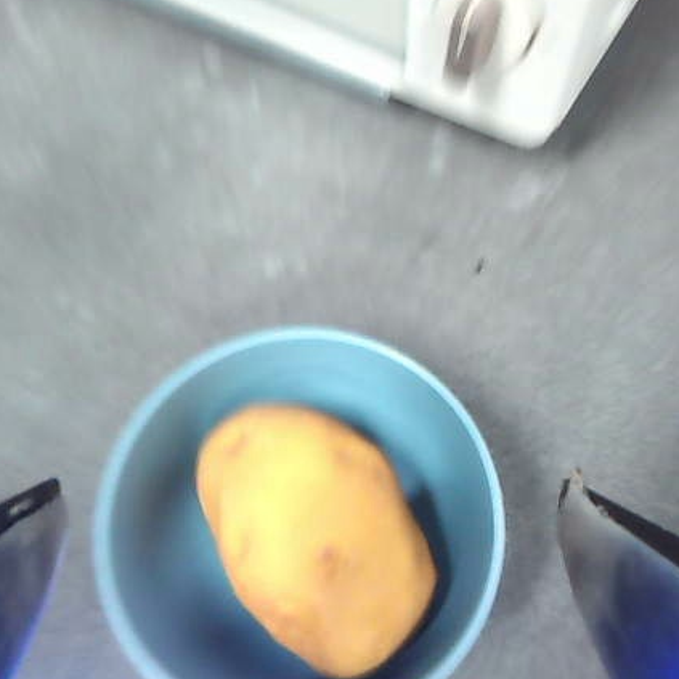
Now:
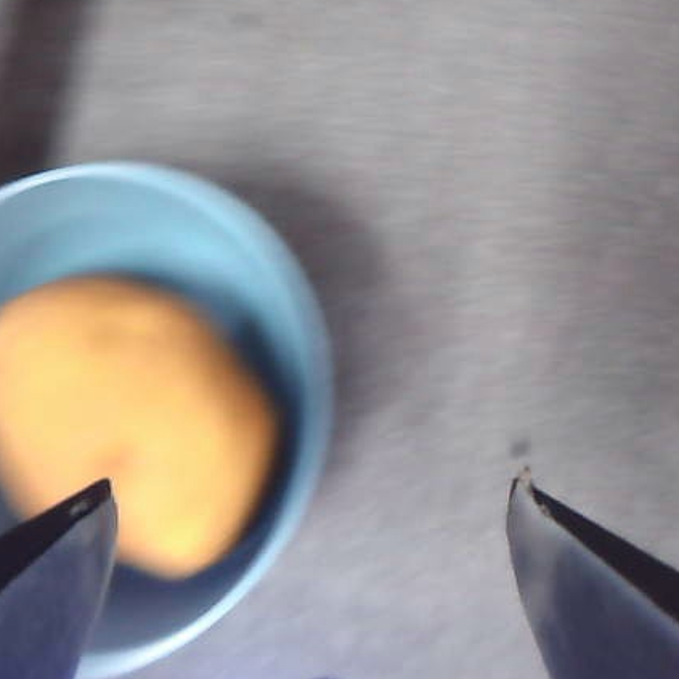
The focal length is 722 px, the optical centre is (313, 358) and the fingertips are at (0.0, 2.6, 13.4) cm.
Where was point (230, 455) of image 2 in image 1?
[412, 582]
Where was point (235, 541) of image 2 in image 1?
[384, 662]
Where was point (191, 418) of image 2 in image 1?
[393, 540]
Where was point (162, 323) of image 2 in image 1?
[374, 460]
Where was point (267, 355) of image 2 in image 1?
[434, 520]
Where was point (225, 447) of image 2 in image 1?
[410, 574]
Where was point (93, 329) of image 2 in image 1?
[324, 446]
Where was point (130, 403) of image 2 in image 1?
[342, 512]
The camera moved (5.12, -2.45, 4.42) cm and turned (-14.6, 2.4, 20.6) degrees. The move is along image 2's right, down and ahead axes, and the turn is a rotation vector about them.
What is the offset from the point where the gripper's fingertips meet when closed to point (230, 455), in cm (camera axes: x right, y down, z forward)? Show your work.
Same point in image 1: (412, 582)
Lens distortion: small
With the camera's turn undone = (412, 582) rotated by (14.6, -2.4, -20.6) degrees = (416, 353)
Shift in x = 416 - 230 = 186 px
Pixels from centre = 416 - 313 = 103 px
Depth = (focal length * move right - pixels from centre * move ahead) / shift = (722 * 5.12 - 103 * 4.42) / 186 = (3696.64 - 455.26) / 186 = 3241.38 / 186 = 17.4 cm
Right of the camera = (x - centre x) * depth / focal length = (230 - 313) * 17.4 / 722 = -2.0 cm
Down from the camera = (y - centre y) * depth / focal length = (455 - 358) * 17.4 / 722 = 2.3 cm
Offset = (right, down, depth) - fingertips = (-2.0, 2.3, 17.4) - (0.0, 2.6, 13.4) = (-2.0, -0.3, 4.0) cm
Would the fingertips close on that exact spot? no
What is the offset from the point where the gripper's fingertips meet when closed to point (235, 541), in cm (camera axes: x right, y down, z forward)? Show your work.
Same point in image 1: (384, 662)
Lens distortion: small
With the camera's turn undone = (384, 662) rotated by (14.6, -2.4, -20.6) degrees = (414, 430)
Shift in x = 414 - 235 = 179 px
Pixels from centre = 414 - 313 = 101 px
Depth = (focal length * move right - pixels from centre * move ahead) / shift = (722 * 5.12 - 101 * 4.42) / 179 = (3696.64 - 446.42) / 179 = 3250.22 / 179 = 18.2 cm
Right of the camera = (x - centre x) * depth / focal length = (235 - 313) * 18.2 / 722 = -2.0 cm
Down from the camera = (y - centre y) * depth / focal length = (541 - 358) * 18.2 / 722 = 4.6 cm
Offset = (right, down, depth) - fingertips = (-2.0, 4.6, 18.2) - (0.0, 2.6, 13.4) = (-2.0, 2.0, 4.8) cm
Would the fingertips close on that exact spot? no
